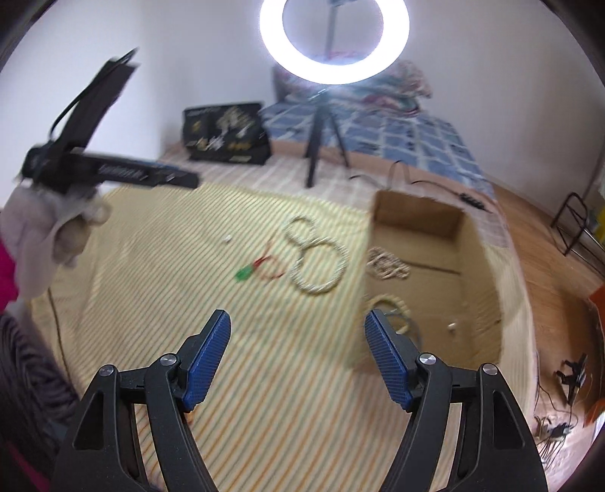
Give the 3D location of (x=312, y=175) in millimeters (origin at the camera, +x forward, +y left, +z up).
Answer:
(452, -29, 155)

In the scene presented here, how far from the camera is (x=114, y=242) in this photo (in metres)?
0.35

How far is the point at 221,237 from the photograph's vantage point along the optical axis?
35.5 cm

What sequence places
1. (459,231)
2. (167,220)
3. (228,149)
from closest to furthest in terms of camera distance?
(459,231)
(167,220)
(228,149)

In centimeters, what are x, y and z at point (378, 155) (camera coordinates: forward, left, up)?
(60.5, -23.3, 27.8)

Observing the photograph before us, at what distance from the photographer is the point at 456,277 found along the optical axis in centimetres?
28.9

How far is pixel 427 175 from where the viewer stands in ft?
1.65

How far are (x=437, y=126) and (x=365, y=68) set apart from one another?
102.6 centimetres

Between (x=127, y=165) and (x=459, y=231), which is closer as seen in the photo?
(x=127, y=165)

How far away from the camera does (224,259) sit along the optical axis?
32.4 centimetres

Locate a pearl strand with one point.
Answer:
(386, 265)

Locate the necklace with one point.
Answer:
[318, 265]

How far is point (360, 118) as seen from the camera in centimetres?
87.3

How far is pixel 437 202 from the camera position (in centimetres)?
31.7

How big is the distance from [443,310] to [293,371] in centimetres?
20.4

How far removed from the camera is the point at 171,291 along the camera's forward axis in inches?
11.27

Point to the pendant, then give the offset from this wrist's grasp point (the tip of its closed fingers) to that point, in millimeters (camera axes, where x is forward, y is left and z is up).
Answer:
[246,272], offset (178, 70, 8)

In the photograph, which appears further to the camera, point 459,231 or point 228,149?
point 228,149

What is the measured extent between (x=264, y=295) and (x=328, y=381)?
129 mm

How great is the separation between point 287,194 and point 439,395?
407mm
